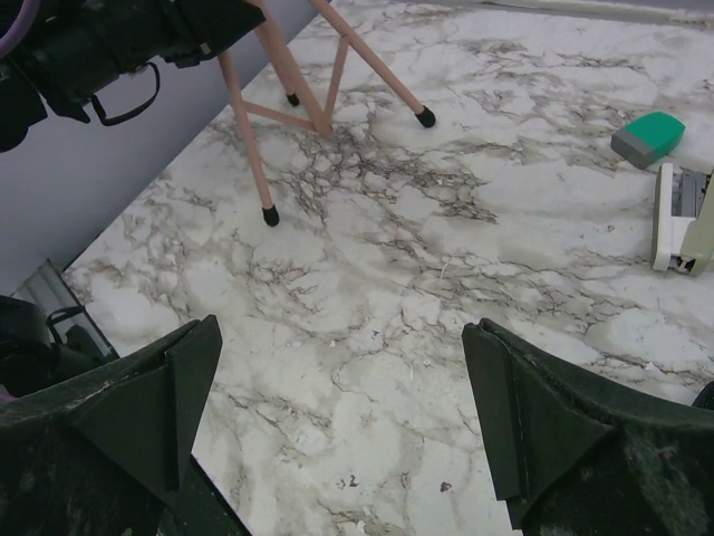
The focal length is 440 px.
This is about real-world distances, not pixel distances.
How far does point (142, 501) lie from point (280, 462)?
337mm

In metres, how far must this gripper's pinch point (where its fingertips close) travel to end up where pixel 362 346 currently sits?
0.29

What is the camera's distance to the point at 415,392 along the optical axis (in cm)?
39.6

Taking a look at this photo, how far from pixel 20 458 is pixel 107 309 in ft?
2.06

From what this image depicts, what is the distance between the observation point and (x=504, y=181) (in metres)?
0.48

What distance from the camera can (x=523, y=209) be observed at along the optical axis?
1.480ft

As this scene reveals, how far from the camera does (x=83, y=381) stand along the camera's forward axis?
0.302 ft

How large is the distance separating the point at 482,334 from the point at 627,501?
0.07 meters

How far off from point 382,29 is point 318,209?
1.211ft

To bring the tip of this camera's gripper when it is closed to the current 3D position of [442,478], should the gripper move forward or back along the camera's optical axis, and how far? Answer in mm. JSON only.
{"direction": "forward", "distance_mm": 203}

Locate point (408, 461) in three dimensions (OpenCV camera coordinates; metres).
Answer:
(0.041, 0.161, 0.368)

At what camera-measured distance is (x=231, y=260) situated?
1.863 ft

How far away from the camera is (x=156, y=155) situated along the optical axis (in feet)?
2.53

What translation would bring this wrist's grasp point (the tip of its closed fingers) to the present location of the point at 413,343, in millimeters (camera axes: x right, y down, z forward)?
(57, 50, 271)

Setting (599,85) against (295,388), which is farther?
(599,85)

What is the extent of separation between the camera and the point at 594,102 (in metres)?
0.49

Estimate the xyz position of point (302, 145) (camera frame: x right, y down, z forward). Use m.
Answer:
(-0.084, -0.182, 0.636)

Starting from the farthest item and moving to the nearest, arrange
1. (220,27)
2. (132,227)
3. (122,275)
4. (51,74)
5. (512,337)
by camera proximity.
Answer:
(132,227) → (122,275) → (220,27) → (51,74) → (512,337)

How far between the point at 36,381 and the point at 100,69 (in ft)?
1.08

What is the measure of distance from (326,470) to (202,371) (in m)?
0.29

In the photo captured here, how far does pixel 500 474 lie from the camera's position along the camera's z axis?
0.11m

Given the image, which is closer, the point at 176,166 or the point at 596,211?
the point at 596,211

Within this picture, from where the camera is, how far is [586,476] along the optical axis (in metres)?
0.07

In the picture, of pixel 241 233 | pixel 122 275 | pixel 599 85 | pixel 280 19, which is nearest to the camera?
pixel 599 85

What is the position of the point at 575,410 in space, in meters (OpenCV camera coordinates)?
(0.037, 0.024, 0.075)

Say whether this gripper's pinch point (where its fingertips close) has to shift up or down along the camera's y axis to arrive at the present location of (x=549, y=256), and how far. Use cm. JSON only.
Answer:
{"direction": "up", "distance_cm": 3.4}

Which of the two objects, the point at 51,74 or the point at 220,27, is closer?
the point at 51,74
